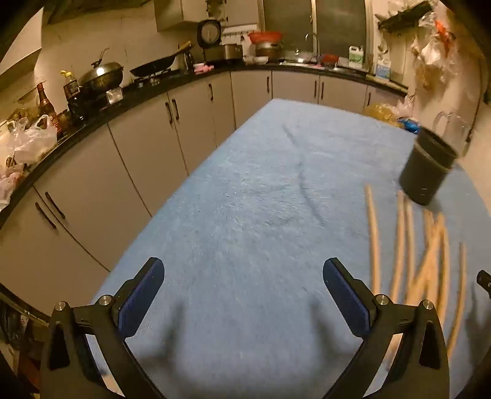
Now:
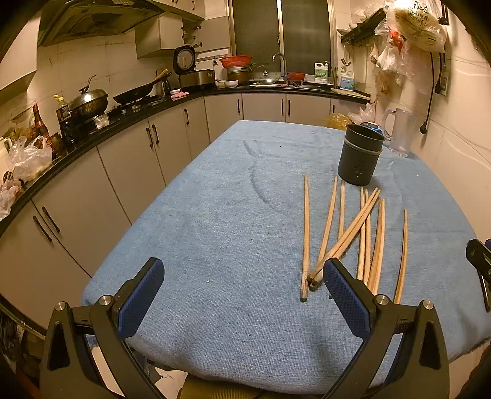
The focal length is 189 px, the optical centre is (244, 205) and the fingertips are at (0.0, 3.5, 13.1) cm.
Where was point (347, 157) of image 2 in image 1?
[417, 169]
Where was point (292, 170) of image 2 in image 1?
[348, 175]
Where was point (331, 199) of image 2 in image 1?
[398, 225]
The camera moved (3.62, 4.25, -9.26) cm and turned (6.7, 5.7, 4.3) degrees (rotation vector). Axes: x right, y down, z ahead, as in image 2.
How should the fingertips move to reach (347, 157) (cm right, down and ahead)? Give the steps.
Match in image 1: (417, 169)
Lens distortion: too large to triangulate
Depth ≈ 28.9 cm
Right of the camera ≈ 18.2 cm
Down from the camera ≈ -8.4 cm
From the fingertips = (right, down, depth) − fingertips = (18.2, -8.4, 28.9) − (0.0, 3.5, 13.1) = (18.2, -11.9, 15.8) cm
Would closing now pinch that exact spot? no
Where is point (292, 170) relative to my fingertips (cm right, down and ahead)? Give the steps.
Match in image 1: (348, 175)
Lens distortion: too large to triangulate
Depth ≈ 36.1 cm
Right of the camera ≈ 9.5 cm
Down from the camera ≈ -6.8 cm
From the fingertips = (right, down, depth) − fingertips = (9.5, -6.8, 36.1) − (0.0, 3.5, 13.1) = (9.5, -10.3, 23.0) cm
Would closing now pinch that exact spot? no
